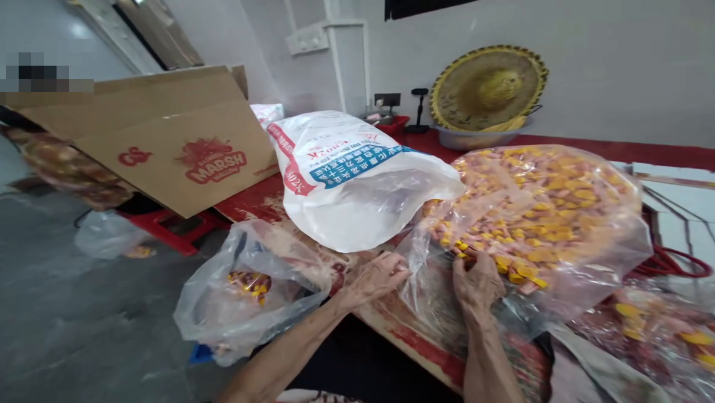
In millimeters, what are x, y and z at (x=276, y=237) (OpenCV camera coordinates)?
(-240, 140, 534)

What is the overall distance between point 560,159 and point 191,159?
3.531 ft

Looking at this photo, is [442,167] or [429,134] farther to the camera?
[429,134]

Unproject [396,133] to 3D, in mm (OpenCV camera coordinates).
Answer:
(224, -528, 1116)

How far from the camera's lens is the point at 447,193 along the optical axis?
0.528 meters

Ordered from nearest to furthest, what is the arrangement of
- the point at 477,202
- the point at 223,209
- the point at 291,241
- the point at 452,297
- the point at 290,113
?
1. the point at 452,297
2. the point at 291,241
3. the point at 477,202
4. the point at 223,209
5. the point at 290,113

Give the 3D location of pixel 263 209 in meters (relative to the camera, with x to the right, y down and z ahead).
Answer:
(-0.345, 0.041, 0.658)

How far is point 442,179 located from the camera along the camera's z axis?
531 millimetres

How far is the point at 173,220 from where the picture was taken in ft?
4.077

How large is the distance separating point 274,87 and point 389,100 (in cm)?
92.3

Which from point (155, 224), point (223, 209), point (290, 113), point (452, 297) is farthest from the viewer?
point (290, 113)

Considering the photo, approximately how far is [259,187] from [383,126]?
810 mm

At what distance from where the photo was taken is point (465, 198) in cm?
59.0

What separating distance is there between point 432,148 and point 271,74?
1293 millimetres

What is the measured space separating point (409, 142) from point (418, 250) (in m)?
1.022

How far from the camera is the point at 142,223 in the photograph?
38.42 inches

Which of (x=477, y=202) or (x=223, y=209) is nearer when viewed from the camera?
(x=477, y=202)

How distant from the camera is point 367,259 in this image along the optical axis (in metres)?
0.463

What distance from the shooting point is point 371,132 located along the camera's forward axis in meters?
0.682

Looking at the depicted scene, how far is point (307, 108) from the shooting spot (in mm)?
1290

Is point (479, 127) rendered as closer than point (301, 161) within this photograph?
No

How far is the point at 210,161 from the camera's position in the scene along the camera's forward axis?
0.636 metres

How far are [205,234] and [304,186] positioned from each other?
1.242 meters
